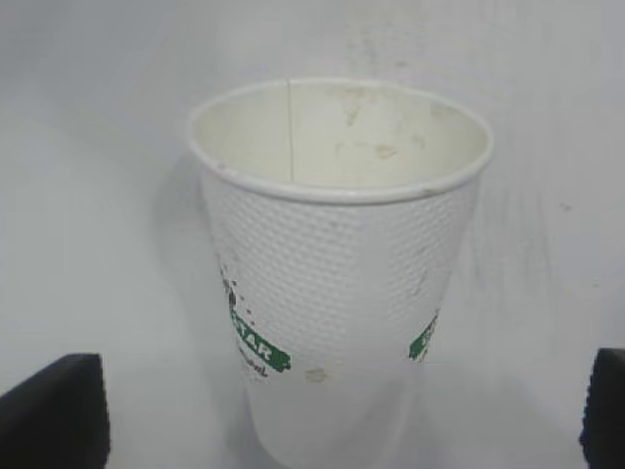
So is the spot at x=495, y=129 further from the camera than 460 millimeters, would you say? No.
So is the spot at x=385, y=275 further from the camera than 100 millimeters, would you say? Yes.
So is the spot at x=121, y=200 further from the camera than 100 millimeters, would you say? Yes.
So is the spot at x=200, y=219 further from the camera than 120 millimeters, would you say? Yes.
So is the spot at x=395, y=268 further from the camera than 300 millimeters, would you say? No.
